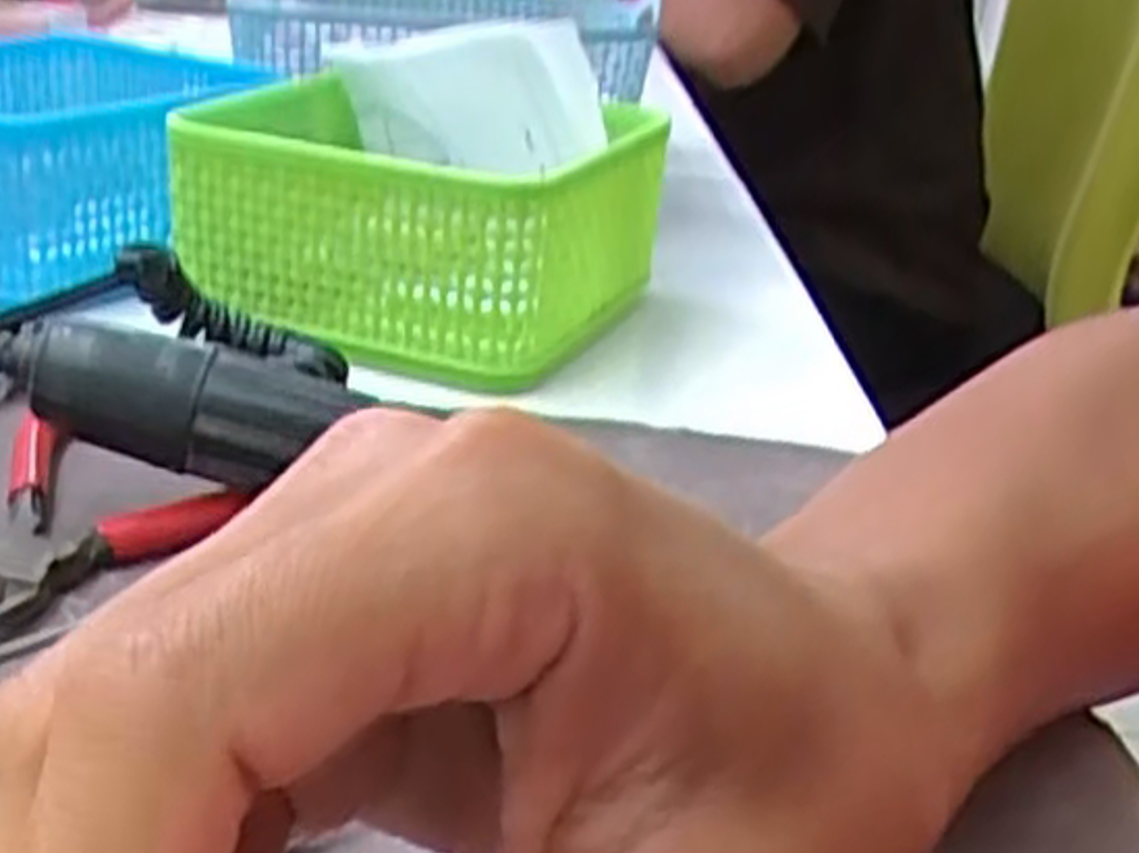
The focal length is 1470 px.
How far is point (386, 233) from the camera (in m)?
0.447
